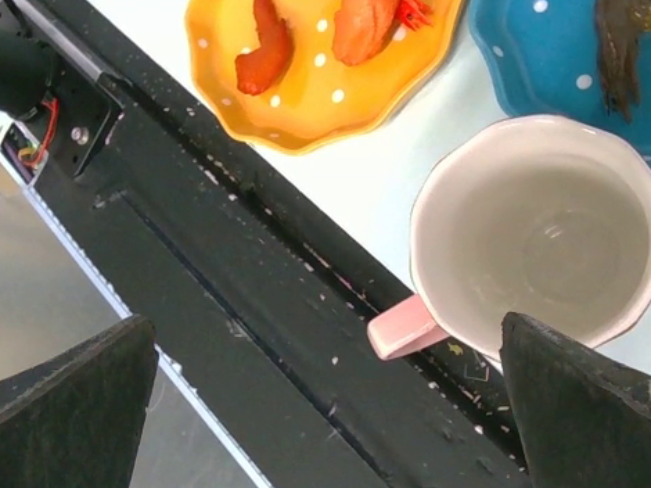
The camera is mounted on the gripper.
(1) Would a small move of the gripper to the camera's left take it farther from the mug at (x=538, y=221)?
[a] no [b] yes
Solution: b
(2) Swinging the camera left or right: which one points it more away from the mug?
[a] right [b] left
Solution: b
